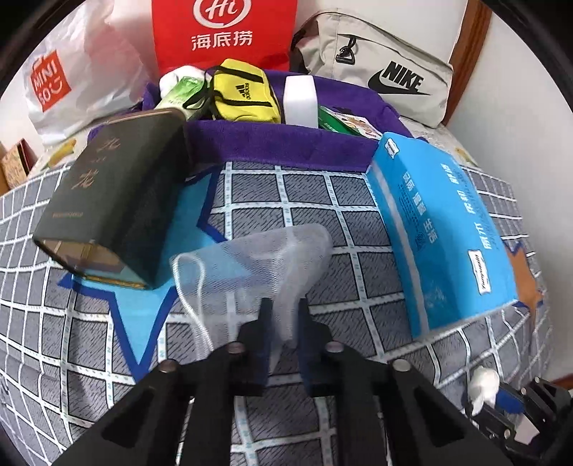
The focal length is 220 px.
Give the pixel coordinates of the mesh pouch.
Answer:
(258, 258)

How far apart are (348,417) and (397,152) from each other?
16.8 cm

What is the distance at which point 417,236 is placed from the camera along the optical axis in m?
0.12

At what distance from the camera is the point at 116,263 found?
0.291ft

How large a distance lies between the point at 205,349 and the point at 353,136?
194mm

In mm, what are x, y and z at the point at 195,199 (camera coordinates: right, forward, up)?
(-68, 159, 39)

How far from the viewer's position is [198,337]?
0.11 metres

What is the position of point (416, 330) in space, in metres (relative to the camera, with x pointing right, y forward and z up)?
(0.088, 0.119, -0.054)

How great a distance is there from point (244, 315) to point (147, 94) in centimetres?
27.6

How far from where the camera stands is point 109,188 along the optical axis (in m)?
0.08

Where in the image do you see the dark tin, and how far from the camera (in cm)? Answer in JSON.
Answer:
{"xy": [115, 201], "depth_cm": 8.1}

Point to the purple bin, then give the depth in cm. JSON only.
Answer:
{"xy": [287, 143], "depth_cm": 17.0}

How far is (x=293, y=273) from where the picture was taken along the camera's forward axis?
130mm

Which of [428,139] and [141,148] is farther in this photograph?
[428,139]

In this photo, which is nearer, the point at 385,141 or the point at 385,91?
the point at 385,141

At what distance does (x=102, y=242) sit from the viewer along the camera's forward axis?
7.3 centimetres

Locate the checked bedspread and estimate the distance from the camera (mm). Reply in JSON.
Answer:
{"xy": [322, 201], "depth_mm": 174}

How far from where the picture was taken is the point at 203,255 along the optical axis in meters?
0.13

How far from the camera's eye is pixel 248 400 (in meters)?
0.10

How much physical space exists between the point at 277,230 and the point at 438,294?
0.371ft

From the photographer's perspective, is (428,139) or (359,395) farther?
(428,139)

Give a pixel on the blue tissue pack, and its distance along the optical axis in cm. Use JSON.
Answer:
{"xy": [441, 229], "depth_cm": 10.5}
